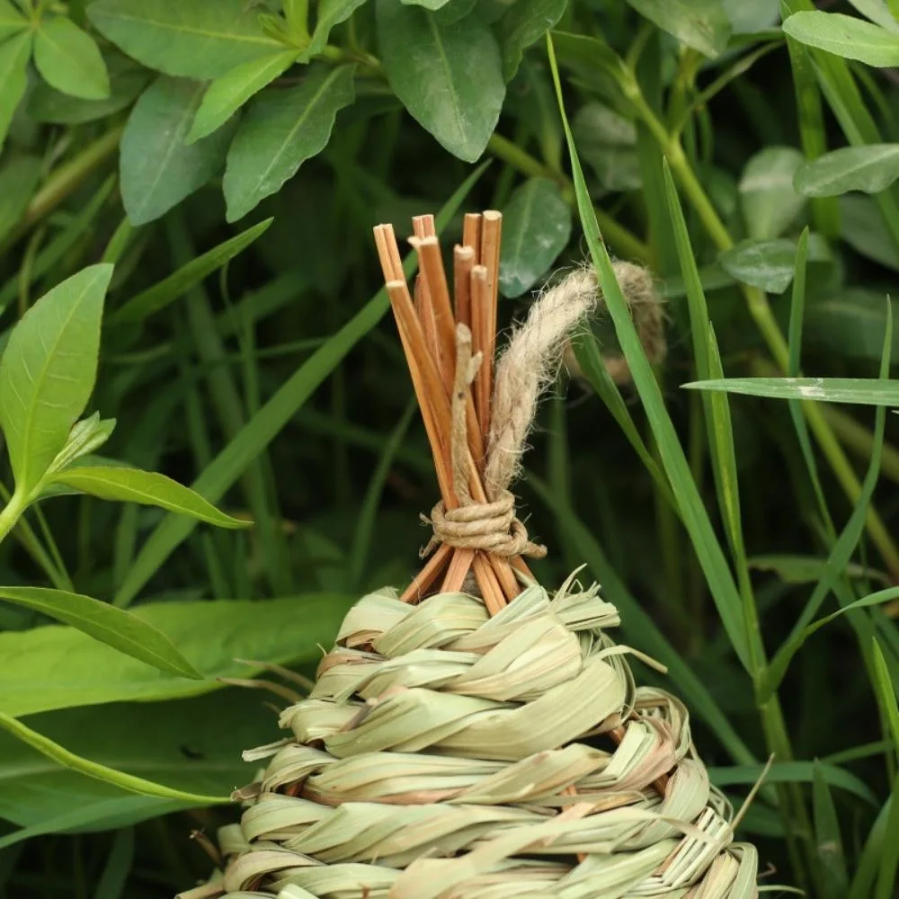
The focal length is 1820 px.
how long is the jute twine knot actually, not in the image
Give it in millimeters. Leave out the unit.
25

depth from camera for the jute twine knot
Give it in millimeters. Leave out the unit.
355

